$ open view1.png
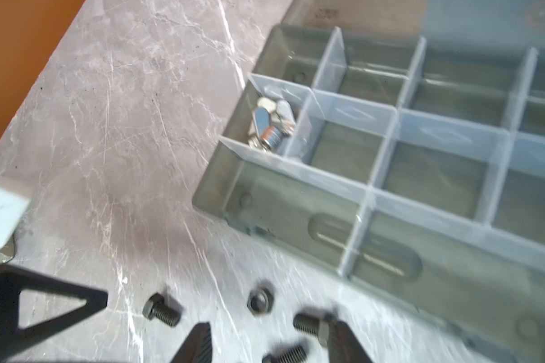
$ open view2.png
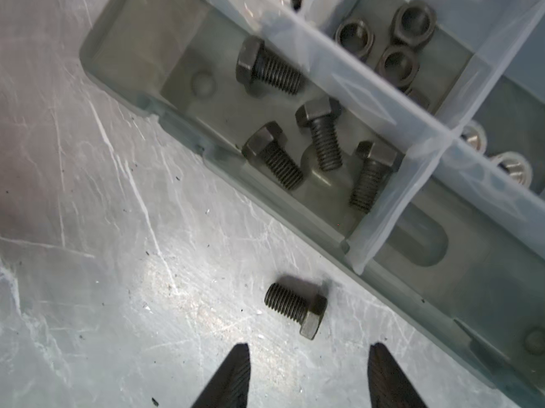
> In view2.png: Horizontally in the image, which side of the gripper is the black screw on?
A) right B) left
A) right
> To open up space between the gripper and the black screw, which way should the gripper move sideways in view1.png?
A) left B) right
B) right
